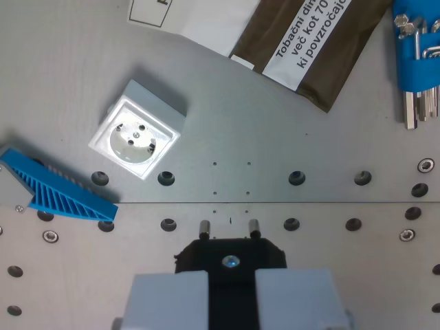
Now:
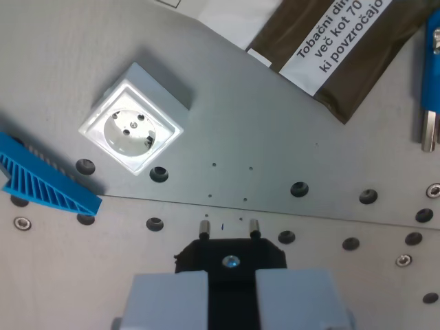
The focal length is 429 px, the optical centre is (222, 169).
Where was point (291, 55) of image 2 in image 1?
[271, 56]
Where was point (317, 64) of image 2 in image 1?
[294, 62]
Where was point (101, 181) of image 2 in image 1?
[115, 190]
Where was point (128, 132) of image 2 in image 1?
[132, 142]
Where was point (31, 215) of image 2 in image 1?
[57, 227]
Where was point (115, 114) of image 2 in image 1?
[119, 127]
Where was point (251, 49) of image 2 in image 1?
[233, 55]
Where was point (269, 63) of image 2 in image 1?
[252, 66]
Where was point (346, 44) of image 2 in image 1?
[318, 40]
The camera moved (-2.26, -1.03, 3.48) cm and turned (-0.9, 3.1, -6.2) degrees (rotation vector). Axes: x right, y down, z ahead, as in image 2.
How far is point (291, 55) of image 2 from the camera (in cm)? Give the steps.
In image 1: (271, 56)
Lens distortion: small
Without the rotation = (271, 56) rotated by (0.9, -3.1, 6.2) degrees = (260, 54)
Parallax in x = 260 - 291 = -31 px
Pixels from centre = 260 - 222 = 38 px
Depth = (focal length · move right - pixels from centre · move ahead) / parallax = (429 · (-2.26) - 38 · 3.48) / (-31) = (-969.54 - 132.24) / (-31) = -1101.78 / (-31) = 35.5 cm
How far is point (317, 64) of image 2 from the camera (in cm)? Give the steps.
In image 1: (294, 62)
Lens distortion: small
Without the rotation = (294, 62) rotated by (0.9, -3.1, 6.2) degrees = (282, 63)
Parallax in x = 282 - 317 = -35 px
Pixels from centre = 282 - 222 = 60 px
Depth = (focal length · move right - pixels from centre · move ahead) / parallax = (429 · (-2.26) - 60 · 3.48) / (-35) = (-969.54 - 208.8) / (-35) = -1178.34 / (-35) = 33.7 cm
